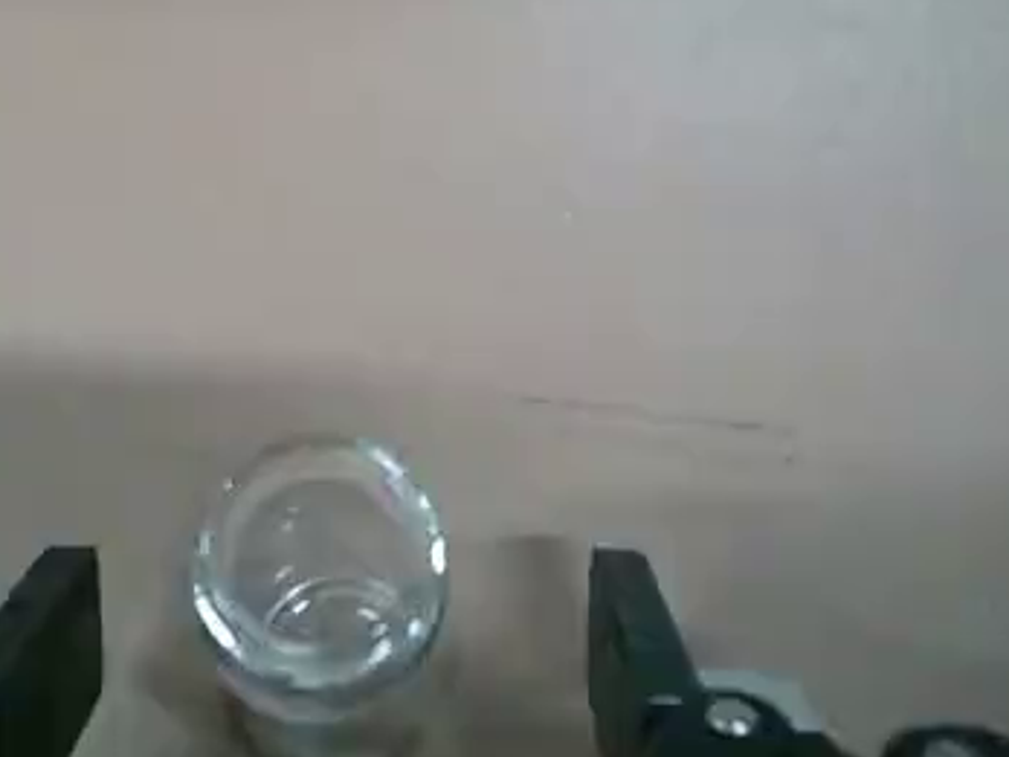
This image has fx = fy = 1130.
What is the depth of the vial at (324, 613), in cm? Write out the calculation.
Actual size ~ 2.5 cm
Edges: (195, 613), (442, 613)
Size in pixels = 442 - 195 = 247 px
Distance from the camera = focal length * actual size / size in pixels = 1130 * 2.5 / 247 = 11.4 cm
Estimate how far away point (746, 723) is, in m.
0.099
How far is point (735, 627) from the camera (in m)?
0.170
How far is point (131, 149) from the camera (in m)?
0.212
